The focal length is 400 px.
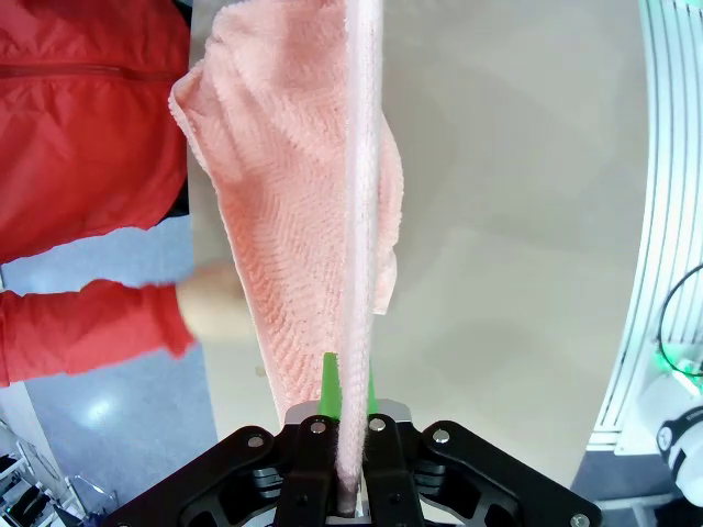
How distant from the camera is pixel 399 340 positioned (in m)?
0.506

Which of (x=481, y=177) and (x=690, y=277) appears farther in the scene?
(x=690, y=277)

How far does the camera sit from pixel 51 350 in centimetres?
35.0

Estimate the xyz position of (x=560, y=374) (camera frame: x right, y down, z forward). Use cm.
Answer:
(27.6, 13.8, 46.2)

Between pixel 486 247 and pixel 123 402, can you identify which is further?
pixel 123 402

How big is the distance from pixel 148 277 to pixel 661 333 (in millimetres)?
1884

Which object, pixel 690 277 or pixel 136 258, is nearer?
pixel 690 277

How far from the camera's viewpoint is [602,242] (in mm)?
409

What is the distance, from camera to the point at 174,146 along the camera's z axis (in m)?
0.507

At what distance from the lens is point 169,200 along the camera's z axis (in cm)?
57.4

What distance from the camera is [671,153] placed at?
462 mm

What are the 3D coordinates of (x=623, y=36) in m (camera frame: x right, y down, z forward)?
(0.326, -0.279, 0.336)

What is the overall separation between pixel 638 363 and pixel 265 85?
0.711m

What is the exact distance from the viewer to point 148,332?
0.388m

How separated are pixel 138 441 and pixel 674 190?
272.3 centimetres

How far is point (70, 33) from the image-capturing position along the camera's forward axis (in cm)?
28.7

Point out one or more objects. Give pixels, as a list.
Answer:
- towel (320,209)

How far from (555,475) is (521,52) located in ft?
1.950
